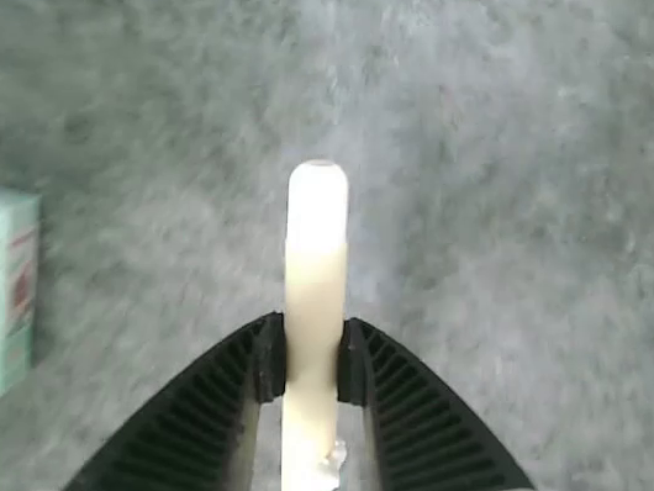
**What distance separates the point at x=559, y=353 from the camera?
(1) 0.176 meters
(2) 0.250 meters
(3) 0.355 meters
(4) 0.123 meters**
(1) 0.176 meters

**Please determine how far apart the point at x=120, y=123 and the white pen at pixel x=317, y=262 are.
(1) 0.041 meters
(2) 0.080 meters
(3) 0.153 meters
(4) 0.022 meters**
(2) 0.080 meters

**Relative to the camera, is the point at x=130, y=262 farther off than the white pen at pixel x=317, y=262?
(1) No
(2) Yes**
(2) Yes

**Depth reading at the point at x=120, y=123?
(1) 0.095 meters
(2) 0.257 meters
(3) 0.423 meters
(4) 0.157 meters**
(4) 0.157 meters

